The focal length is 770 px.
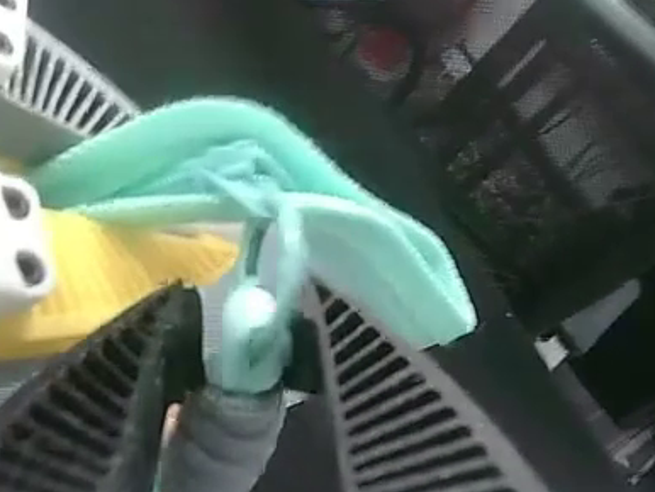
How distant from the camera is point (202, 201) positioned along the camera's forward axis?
0.454 feet

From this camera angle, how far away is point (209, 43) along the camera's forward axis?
0.548 metres

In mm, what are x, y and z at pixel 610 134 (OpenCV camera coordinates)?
(221, -88, 621)

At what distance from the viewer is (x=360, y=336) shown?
11.3 centimetres

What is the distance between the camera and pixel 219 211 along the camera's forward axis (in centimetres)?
13.9

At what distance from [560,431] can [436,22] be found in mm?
375

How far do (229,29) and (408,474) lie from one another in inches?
20.63

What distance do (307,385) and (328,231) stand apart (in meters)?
0.043

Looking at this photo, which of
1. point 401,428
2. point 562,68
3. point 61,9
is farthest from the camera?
point 562,68

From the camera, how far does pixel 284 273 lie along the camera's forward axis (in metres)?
0.130

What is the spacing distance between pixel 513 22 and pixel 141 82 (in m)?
0.312

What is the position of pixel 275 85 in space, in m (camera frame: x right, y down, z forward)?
(-0.038, -0.118, 0.560)

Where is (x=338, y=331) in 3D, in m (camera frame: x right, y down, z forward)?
(0.002, 0.012, 0.114)

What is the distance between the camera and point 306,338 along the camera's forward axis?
12.1 cm

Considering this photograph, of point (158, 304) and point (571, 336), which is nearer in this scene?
point (158, 304)

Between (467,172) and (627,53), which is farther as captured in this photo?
(467,172)

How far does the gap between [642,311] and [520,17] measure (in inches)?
53.24

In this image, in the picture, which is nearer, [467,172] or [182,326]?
[182,326]

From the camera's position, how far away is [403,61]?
0.758 meters

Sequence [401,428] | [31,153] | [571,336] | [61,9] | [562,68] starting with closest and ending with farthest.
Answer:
[401,428] < [31,153] < [61,9] < [562,68] < [571,336]

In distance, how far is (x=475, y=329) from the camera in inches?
20.40

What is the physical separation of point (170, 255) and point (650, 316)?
1820 millimetres

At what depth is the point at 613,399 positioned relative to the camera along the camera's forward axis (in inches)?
74.75
